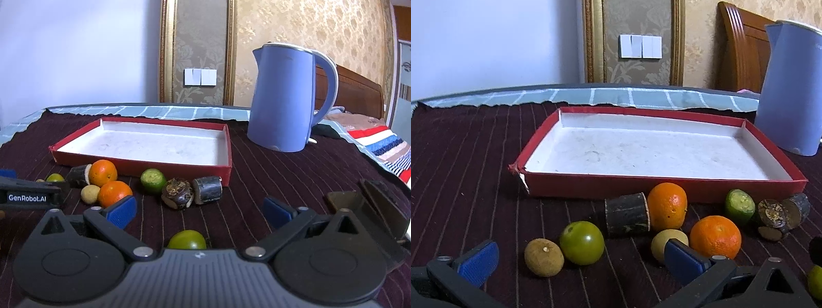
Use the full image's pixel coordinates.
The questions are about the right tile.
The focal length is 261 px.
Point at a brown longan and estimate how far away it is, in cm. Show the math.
Location: (544, 257)
Opposite edges: (526, 246), (561, 269)
Size in the image = sqrt((561 - 526)^2 + (269 - 246)^2) = 42 px
True size: about 3.0 cm
Depth = focal length * true size / size in the image = 261 * 3.0 / 42 = 18.6 cm
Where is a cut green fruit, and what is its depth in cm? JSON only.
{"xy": [740, 205], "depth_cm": 20.4}
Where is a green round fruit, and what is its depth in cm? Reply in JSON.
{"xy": [582, 243], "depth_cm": 17.9}
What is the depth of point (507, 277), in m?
0.184
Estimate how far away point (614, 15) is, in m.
0.782
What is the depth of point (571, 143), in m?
0.361
